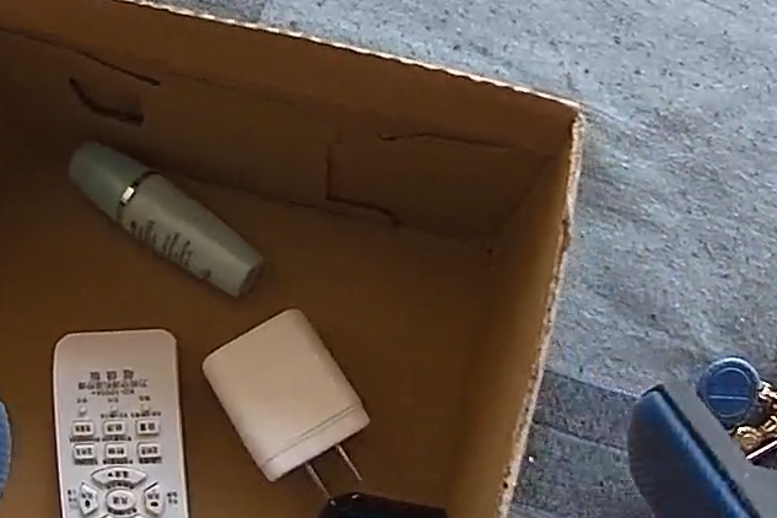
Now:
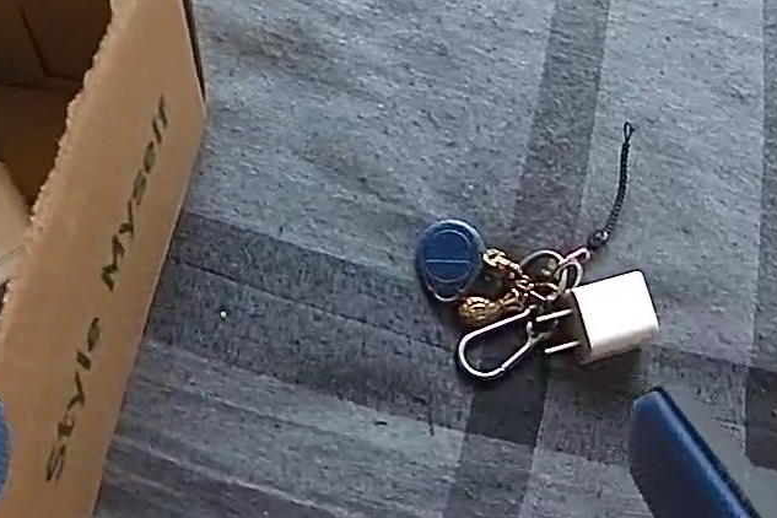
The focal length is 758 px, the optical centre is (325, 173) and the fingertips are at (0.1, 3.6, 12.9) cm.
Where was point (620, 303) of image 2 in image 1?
out of view
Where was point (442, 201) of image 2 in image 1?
[719, 335]
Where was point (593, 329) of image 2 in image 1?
out of view
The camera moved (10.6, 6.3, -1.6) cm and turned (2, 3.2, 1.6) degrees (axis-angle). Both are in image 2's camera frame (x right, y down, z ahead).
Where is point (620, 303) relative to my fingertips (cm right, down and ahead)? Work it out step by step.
In image 1: out of view, so can't triangulate
Depth ≈ 27.0 cm
Right of the camera ≈ 11.2 cm
Down from the camera ≈ 5.0 cm
From the fingertips = (right, down, depth) - fingertips = (11.2, 5.0, 27.0) - (0.1, 3.6, 12.9) = (11.1, 1.4, 14.1) cm
Between the fingers? no
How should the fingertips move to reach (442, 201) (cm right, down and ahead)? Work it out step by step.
In image 1: (719, 335)
Lens distortion: too large to triangulate
Depth ≈ 31.0 cm
Right of the camera = (x - centre x) · depth / focal length = (442 - 325) · 31.0 / 758 = 4.8 cm
Down from the camera = (y - centre y) · depth / focal length = (201 - 173) · 31.0 / 758 = 1.1 cm
From the fingertips = (right, down, depth) - fingertips = (4.8, 1.1, 31.0) - (0.1, 3.6, 12.9) = (4.7, -2.5, 18.1) cm
Between the fingers? no
